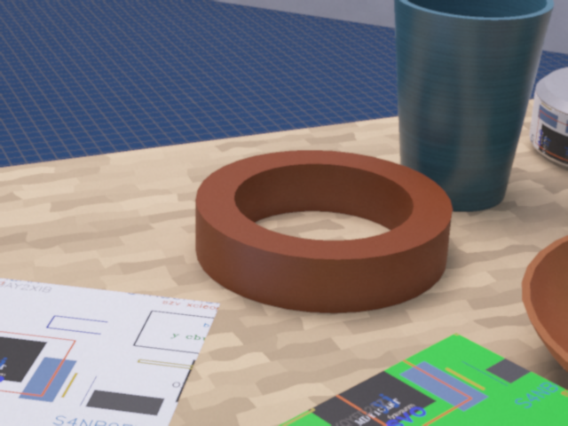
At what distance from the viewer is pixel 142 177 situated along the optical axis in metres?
0.58

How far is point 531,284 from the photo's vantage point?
438mm

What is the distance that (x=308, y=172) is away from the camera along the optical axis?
0.55 metres

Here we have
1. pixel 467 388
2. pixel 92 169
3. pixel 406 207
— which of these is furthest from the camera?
pixel 92 169

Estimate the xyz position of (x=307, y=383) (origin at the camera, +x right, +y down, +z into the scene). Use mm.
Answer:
(8, 61, 428)

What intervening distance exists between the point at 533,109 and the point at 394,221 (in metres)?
0.13

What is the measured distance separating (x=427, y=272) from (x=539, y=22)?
0.405 ft

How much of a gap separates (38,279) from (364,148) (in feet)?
0.67

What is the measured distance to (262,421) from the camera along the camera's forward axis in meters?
0.41

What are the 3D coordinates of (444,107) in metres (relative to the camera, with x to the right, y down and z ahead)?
(0.071, -0.047, 0.535)

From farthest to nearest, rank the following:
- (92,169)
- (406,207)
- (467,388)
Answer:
(92,169) → (406,207) → (467,388)

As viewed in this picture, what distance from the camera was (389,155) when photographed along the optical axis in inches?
24.37

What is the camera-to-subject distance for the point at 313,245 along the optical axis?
472mm

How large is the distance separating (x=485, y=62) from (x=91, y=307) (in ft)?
0.65

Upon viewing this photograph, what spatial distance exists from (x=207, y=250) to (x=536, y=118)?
215mm

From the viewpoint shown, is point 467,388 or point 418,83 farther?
point 418,83

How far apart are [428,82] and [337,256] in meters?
0.11

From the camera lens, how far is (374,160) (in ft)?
1.81

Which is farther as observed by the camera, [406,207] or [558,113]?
[558,113]

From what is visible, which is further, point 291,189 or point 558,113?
point 558,113

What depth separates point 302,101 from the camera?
2.71 metres

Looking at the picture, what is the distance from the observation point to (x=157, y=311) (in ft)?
1.54

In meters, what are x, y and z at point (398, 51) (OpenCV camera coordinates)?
(0.052, -0.073, 0.546)
